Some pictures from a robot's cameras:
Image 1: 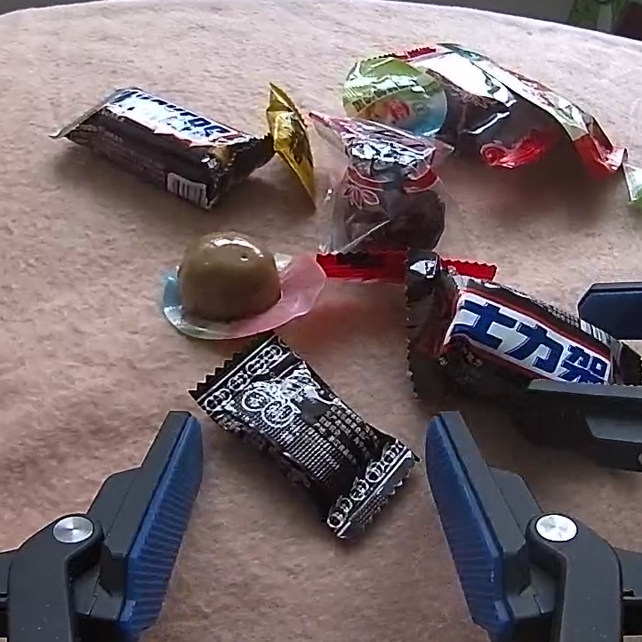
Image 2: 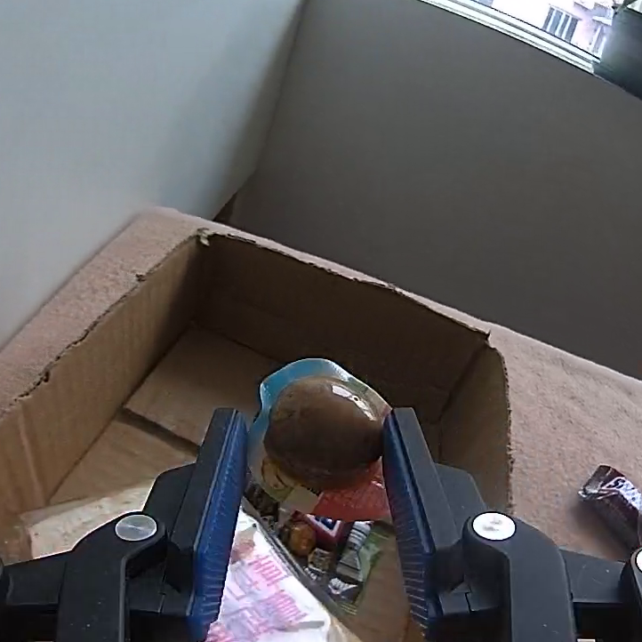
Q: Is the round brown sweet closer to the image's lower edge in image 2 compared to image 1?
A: Yes.
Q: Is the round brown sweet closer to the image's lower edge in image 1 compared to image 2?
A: No.
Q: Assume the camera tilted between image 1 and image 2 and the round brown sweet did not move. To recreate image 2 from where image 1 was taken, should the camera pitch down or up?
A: Up.
